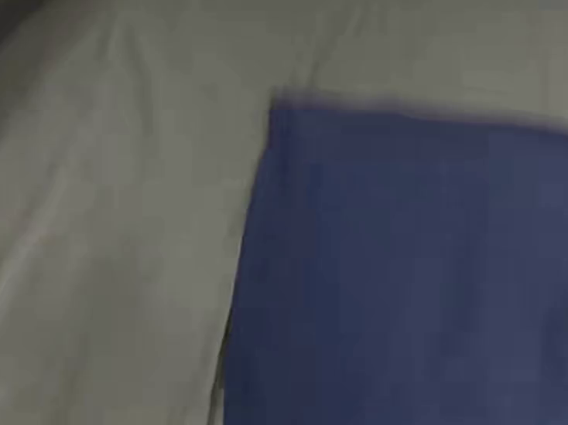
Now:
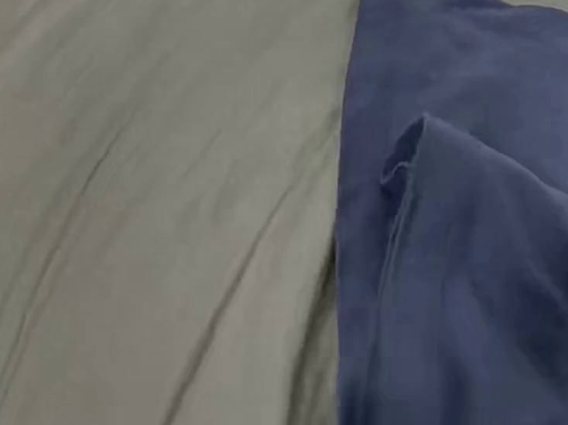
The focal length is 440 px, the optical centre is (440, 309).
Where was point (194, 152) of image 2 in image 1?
[76, 305]
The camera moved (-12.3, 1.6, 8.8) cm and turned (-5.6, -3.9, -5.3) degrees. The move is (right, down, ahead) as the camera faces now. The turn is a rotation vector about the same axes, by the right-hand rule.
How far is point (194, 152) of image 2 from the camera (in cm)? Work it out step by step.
Same point in image 1: (76, 305)
Lens distortion: too large to triangulate
Estimated depth ~ 15.1 cm
